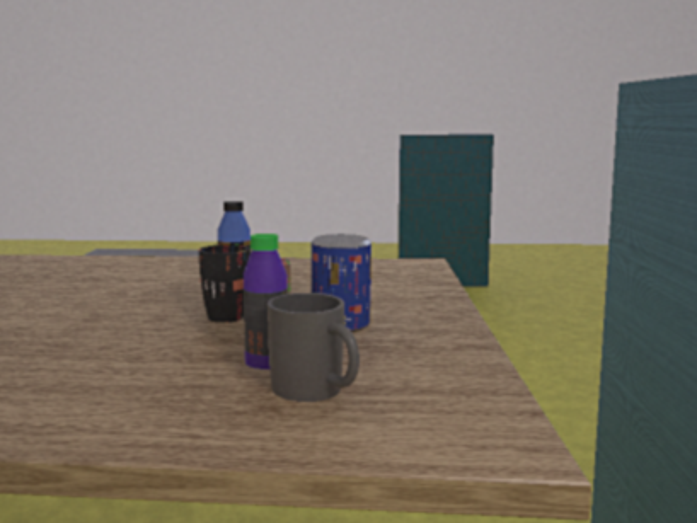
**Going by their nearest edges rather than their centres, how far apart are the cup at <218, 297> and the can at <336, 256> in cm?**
8.2 cm

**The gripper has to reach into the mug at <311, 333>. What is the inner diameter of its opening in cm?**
6.6 cm

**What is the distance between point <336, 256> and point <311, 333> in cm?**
20.2 cm

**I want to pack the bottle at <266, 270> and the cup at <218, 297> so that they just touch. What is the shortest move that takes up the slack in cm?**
11.4 cm

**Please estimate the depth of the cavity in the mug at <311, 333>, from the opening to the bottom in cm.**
7.6 cm

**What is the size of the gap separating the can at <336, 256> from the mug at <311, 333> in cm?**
13.0 cm

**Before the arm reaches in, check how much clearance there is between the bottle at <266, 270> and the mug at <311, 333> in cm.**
2.2 cm

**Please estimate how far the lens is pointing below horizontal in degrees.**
12 degrees

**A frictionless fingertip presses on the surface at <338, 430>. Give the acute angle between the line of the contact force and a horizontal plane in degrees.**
90 degrees

